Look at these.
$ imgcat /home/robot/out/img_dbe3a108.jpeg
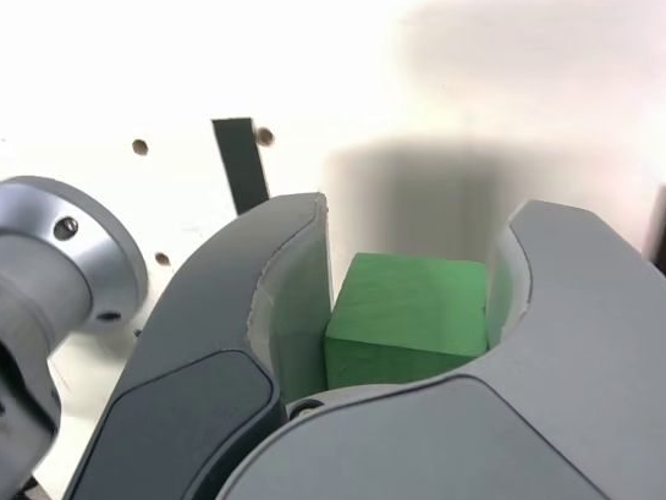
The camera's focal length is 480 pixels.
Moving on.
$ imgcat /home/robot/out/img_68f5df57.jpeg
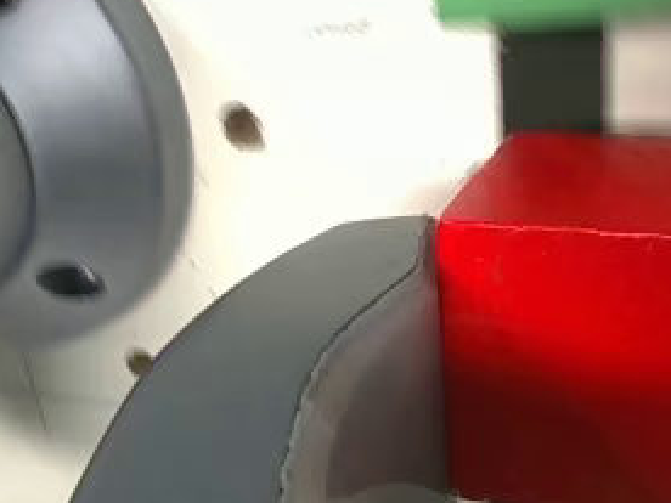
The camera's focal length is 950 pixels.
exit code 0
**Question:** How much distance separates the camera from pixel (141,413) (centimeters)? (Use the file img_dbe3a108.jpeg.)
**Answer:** 6.7

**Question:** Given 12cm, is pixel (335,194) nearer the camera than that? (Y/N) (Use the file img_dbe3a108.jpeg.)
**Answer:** N

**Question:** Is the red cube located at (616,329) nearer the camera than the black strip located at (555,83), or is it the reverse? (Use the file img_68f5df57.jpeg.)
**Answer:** red cube

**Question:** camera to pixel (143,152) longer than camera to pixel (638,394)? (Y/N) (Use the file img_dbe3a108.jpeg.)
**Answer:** Y

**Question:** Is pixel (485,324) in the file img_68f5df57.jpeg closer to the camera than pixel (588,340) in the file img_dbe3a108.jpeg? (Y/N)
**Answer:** N

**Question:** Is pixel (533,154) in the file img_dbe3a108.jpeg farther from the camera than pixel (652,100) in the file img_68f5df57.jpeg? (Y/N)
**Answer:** Y

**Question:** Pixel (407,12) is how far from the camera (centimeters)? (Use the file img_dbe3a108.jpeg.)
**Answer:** 17.6

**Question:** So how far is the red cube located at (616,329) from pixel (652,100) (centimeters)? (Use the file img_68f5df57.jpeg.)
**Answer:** 7.0

